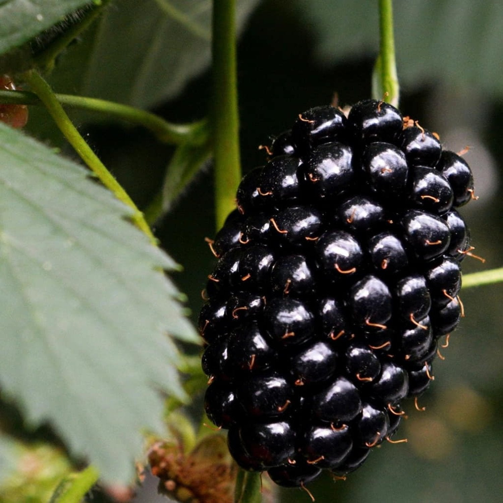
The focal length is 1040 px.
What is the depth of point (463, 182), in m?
0.081
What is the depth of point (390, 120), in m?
0.079
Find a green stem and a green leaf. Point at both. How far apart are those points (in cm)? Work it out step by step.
Green stem: at (84, 147), depth ≈ 8.0 cm
Green leaf: at (186, 166), depth ≈ 9.6 cm
Gap in the image plane ≈ 0.7 cm
Depth gap = 9.6 - 8.0 = 1.6 cm
Straight-line distance = sqrt(gap in the image plane^2 + depth gap^2) = sqrt(0.7^2 + 1.6^2) = 1.7 cm
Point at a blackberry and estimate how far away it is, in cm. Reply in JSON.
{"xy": [331, 290], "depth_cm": 7.6}
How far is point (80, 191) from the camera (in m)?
0.066
